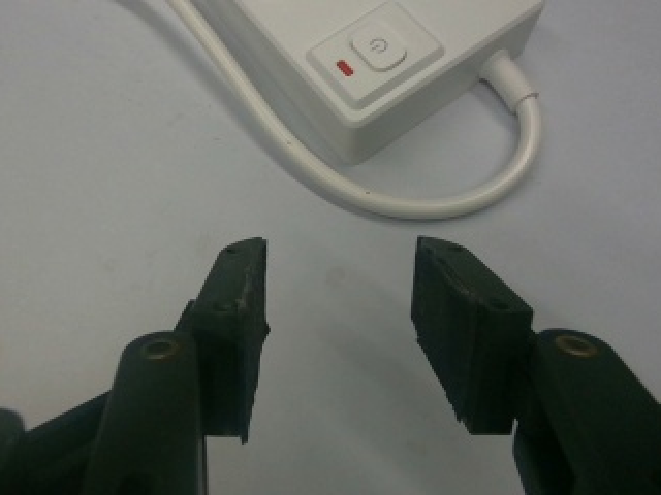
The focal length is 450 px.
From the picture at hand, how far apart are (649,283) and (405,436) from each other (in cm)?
9.3

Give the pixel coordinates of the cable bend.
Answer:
[443, 201]

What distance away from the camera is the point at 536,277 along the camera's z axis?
5.98 inches

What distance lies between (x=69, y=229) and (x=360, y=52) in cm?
12.1

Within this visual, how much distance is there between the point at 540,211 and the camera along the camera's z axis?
0.159m

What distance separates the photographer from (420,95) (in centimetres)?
15.2

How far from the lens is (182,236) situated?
0.158m

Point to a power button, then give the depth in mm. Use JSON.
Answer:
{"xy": [379, 46], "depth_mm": 148}

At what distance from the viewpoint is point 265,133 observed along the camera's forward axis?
170mm

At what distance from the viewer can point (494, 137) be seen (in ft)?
0.548

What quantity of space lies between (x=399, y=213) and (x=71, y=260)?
0.118 m

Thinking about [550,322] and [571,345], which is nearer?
[571,345]

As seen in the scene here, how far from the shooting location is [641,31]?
0.181m

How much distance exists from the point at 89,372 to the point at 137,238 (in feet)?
0.158

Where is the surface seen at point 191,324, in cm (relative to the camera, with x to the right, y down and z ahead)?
(-2.3, 1.3, 7.2)

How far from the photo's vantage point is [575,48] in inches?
7.07

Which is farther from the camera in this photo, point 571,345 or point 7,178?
point 7,178

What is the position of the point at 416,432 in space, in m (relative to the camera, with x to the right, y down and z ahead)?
(0.026, 0.056, 0.137)
